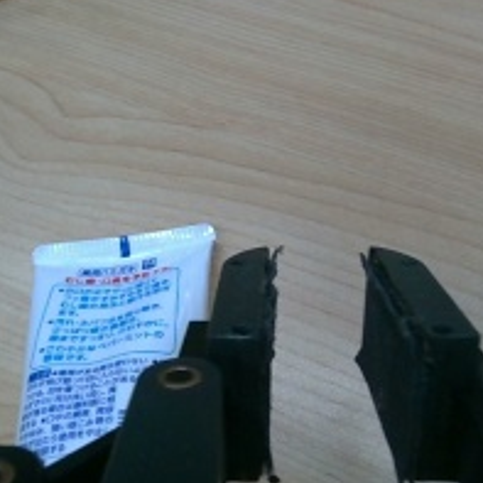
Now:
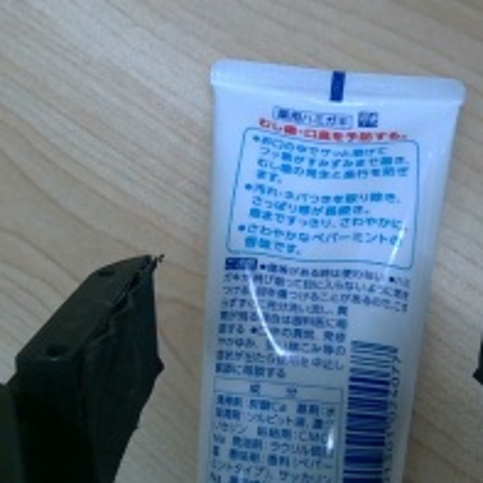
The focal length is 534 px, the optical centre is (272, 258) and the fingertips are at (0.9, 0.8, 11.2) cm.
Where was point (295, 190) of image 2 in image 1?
[89, 318]
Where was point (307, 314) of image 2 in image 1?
[86, 399]
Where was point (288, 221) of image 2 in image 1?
[80, 340]
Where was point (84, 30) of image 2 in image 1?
out of view
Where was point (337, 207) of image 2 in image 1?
[118, 322]
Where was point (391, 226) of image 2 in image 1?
[154, 324]
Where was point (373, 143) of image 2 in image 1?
[150, 277]
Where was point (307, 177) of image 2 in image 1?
[100, 309]
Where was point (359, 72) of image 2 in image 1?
[138, 233]
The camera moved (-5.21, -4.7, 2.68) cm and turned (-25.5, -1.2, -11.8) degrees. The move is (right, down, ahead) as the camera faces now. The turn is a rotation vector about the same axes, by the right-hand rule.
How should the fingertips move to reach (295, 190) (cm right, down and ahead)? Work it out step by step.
Same point in image 1: (89, 318)
Lens distortion: small
Without the rotation = (89, 318) rotated by (25.5, 1.2, 11.8) degrees = (106, 34)
Shift in x = 106 - 295 = -189 px
Pixels from centre = 106 - 272 = -166 px
Depth = (focal length * move right - pixels from centre * move ahead) / shift = (534 * (-5.21) - (-166) * 2.68) / (-189) = (-2782.14 - (-444.88)) / (-189) = -2337.26 / (-189) = 12.4 cm
Right of the camera = (x - centre x) * depth / focal length = (295 - 272) * 12.4 / 534 = 0.5 cm
Down from the camera = (y - centre y) * depth / focal length = (190 - 258) * 12.4 / 534 = -1.6 cm
From the fingertips = (right, down, depth) - fingertips = (0.5, -1.6, 12.4) - (0.9, 0.8, 11.2) = (-0.4, -2.4, 1.2) cm
Between the fingers? no
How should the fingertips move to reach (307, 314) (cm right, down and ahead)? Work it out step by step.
Same point in image 1: (86, 399)
Lens distortion: small
Without the rotation = (86, 399) rotated by (25.5, 1.2, 11.8) degrees = (99, 119)
Shift in x = 99 - 307 = -208 px
Pixels from centre = 99 - 272 = -173 px
Depth = (focal length * move right - pixels from centre * move ahead) / shift = (534 * (-5.21) - (-173) * 2.68) / (-208) = (-2782.14 - (-463.64)) / (-208) = -2318.5 / (-208) = 11.1 cm
Right of the camera = (x - centre x) * depth / focal length = (307 - 272) * 11.1 / 534 = 0.7 cm
Down from the camera = (y - centre y) * depth / focal length = (314 - 258) * 11.1 / 534 = 1.2 cm
From the fingertips = (right, down, depth) - fingertips = (0.7, 1.2, 11.1) - (0.9, 0.8, 11.2) = (-0.2, 0.4, -0.1) cm
Between the fingers? yes
